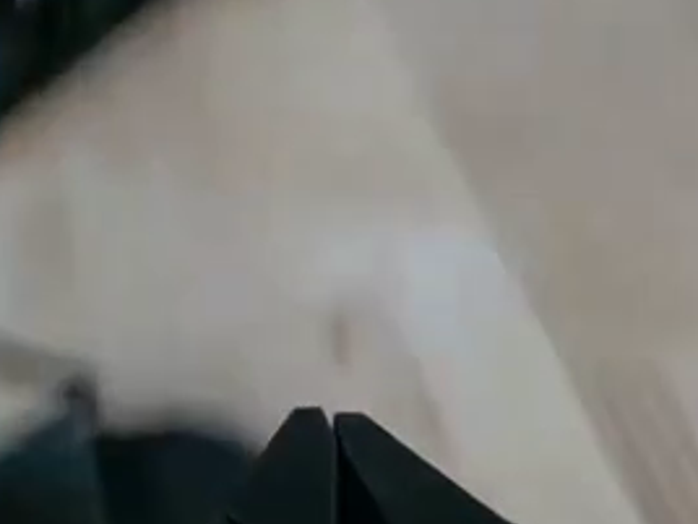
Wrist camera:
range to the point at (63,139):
0.448 meters
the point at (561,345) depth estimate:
0.293 meters
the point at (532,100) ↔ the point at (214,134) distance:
0.149 meters
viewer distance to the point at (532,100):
0.326 meters
